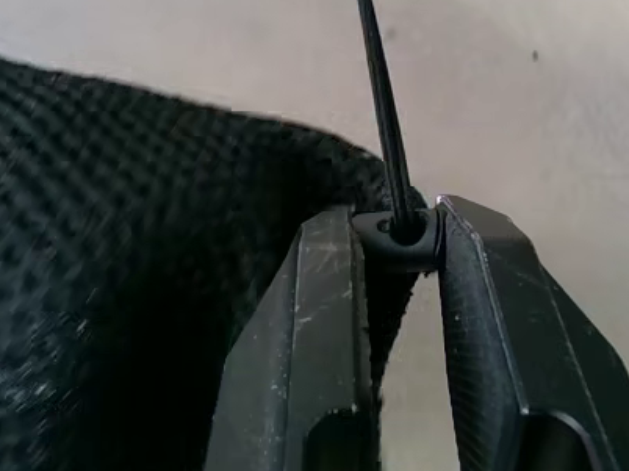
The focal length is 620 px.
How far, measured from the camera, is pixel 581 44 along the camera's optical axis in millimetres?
281

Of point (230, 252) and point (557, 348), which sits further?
point (230, 252)

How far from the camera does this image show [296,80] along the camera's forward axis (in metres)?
0.196

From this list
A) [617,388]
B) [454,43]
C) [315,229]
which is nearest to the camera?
[617,388]

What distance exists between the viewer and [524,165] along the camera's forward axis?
230mm

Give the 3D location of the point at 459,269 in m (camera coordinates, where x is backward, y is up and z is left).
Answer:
(-0.081, -0.004, -0.019)

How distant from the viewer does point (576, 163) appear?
0.244 meters

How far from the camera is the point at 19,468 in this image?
3.66 inches

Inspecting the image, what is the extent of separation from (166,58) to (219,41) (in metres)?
0.021

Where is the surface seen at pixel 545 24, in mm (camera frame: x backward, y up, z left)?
(-274, 98, -107)

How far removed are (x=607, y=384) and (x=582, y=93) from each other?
235 millimetres

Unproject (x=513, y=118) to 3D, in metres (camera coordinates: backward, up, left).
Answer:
(-0.238, 0.047, -0.079)

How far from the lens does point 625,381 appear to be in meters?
0.064

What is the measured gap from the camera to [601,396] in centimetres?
6.2

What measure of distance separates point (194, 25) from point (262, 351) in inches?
5.77

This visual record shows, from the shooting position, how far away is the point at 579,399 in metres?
0.061

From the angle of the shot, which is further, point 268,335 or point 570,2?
point 570,2

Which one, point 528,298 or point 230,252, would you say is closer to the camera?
point 528,298

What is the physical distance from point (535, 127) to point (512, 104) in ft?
0.044

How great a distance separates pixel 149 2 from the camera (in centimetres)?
18.4

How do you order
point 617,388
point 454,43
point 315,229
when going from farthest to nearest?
1. point 454,43
2. point 315,229
3. point 617,388

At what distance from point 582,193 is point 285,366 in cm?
20.7

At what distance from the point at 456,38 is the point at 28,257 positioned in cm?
19.6
